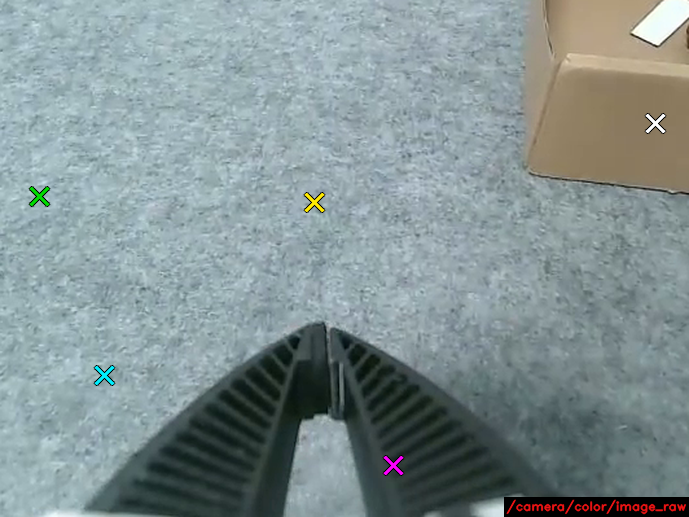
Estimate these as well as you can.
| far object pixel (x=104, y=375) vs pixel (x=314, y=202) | Pixel (x=314, y=202) |
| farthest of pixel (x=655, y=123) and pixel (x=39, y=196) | Pixel (x=39, y=196) |
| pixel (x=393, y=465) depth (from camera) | 9.0 cm |
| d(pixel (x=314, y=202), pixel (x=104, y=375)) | 11.3 cm |
